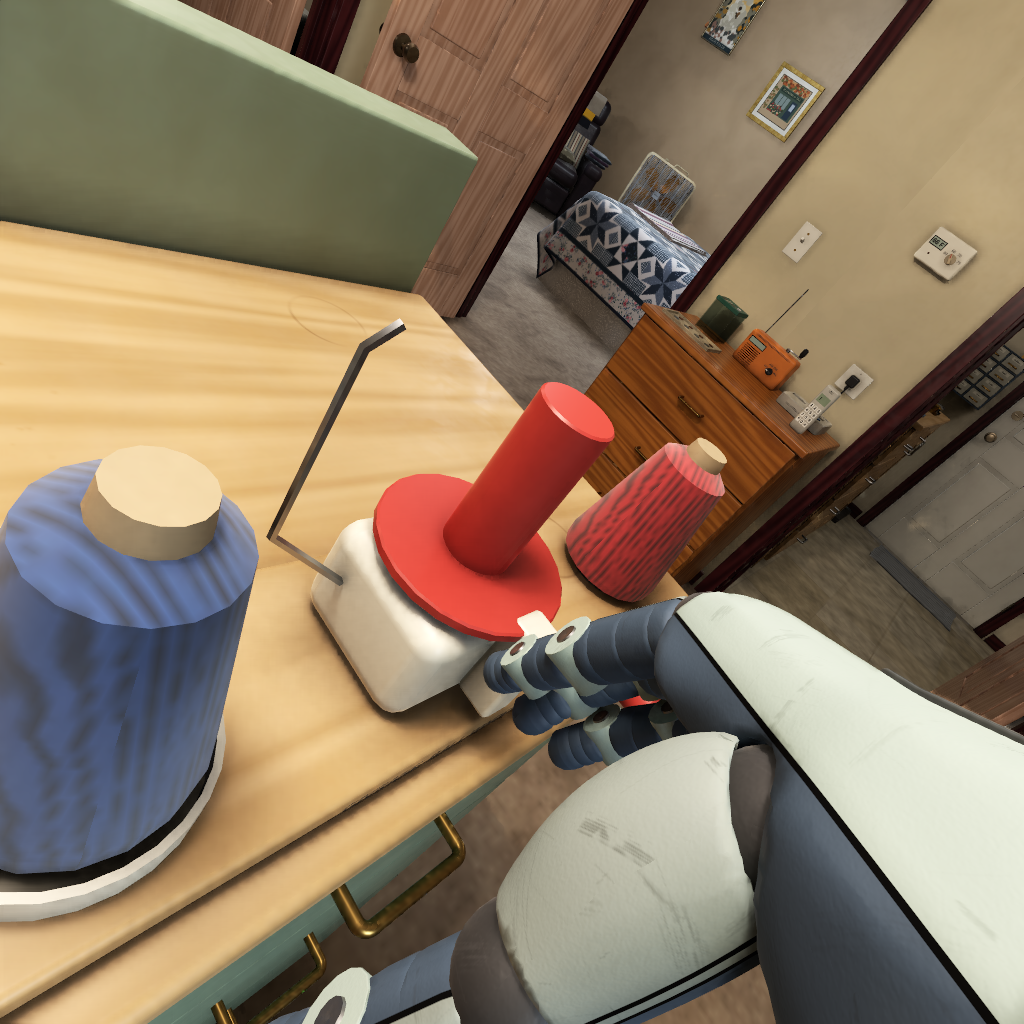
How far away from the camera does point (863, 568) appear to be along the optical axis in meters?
3.875

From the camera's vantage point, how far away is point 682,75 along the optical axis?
5.870 meters

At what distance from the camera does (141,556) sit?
0.142m

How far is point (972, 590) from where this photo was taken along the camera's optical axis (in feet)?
13.697

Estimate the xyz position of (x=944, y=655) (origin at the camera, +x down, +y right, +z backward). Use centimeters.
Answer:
(79.7, 240.2, -357.2)

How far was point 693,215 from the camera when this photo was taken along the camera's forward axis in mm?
5978

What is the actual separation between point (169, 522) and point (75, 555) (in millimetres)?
20

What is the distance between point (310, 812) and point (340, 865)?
2.8 cm

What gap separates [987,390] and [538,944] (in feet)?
15.666

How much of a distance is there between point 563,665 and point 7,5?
469 mm

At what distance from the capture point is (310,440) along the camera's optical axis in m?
0.431

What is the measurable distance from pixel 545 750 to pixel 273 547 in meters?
1.357

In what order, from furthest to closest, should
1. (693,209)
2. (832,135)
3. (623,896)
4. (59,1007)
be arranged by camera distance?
(693,209) → (832,135) → (59,1007) → (623,896)

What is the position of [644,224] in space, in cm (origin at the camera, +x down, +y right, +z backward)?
(-188.6, 86.9, -421.8)

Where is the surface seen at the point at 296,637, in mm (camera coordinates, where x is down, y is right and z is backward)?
(58, -100, -299)

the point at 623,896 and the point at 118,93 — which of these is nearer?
the point at 623,896

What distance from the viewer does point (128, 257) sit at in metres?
0.464

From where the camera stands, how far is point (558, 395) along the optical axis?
258mm

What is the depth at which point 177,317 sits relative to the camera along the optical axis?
17.57 inches

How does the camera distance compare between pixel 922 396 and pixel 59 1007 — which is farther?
pixel 922 396

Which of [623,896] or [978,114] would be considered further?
[978,114]

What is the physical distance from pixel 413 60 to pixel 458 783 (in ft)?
7.492

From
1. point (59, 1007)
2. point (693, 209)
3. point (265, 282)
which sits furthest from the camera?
point (693, 209)
